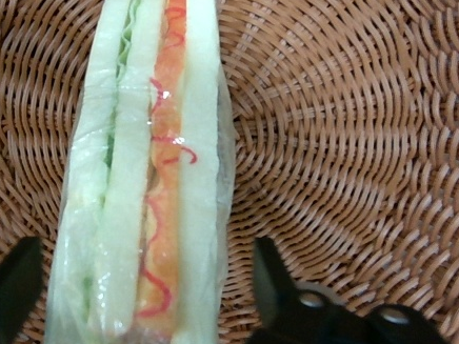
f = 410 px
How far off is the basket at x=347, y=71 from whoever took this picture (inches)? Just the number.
7.7
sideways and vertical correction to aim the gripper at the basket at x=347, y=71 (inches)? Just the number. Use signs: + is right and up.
[+3.6, +2.7]
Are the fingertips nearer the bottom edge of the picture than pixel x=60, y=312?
no
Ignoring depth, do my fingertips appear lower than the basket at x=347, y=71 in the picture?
yes
